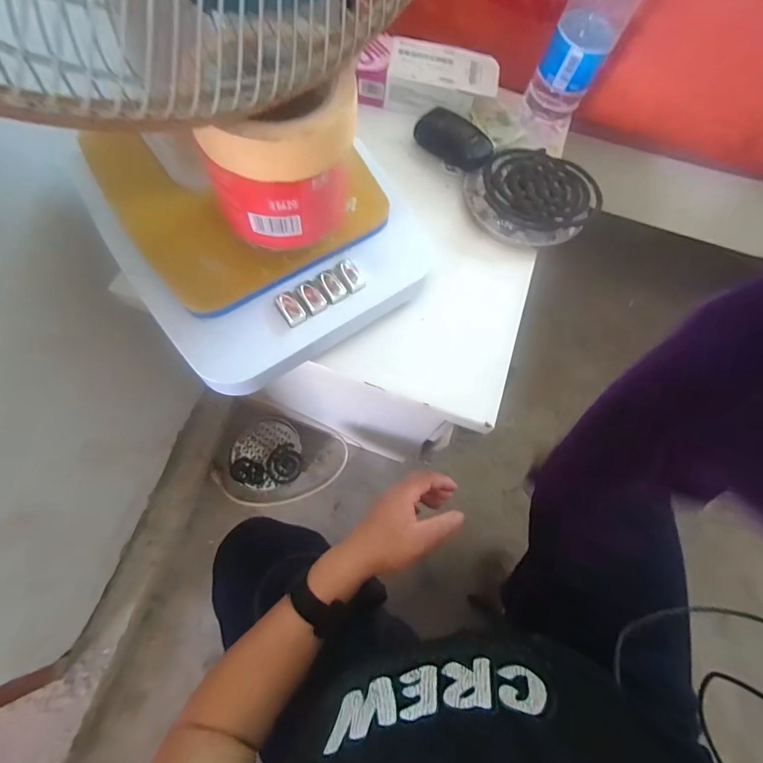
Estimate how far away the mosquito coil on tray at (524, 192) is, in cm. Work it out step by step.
Edge pixels: (464, 198), (602, 198)
Real size ≈ 16.1 cm
Size in the image = 602 − 464 = 138 px
Focal length ≈ 400 px
Distance = focal length × real size ÷ size in the image = 400 × 16.1 ÷ 138 = 46.7 cm
